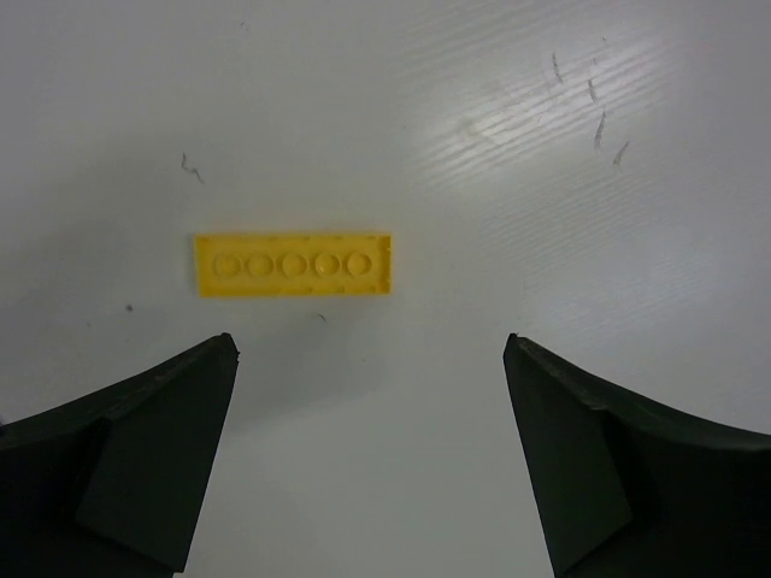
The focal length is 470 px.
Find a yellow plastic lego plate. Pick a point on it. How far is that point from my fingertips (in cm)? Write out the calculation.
Where the fingertips would meet: pixel (368, 348), depth ~ 14.9 cm
Yellow plastic lego plate: pixel (339, 264), depth ~ 23.9 cm
Forward = object depth - fingertip depth = 23.9 - 14.9 = 9.0 cm
Right of the fingertips ~ -1.9 cm
Down from the fingertips ~ -3.1 cm
Distance = sqrt(forward**2 + right**2 + down**2) = sqrt(9.0**2 + (-1.9)**2 + (-3.1)**2) = 9.7 cm
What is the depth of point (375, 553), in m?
0.294
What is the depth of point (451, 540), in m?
0.297
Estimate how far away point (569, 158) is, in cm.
24.2
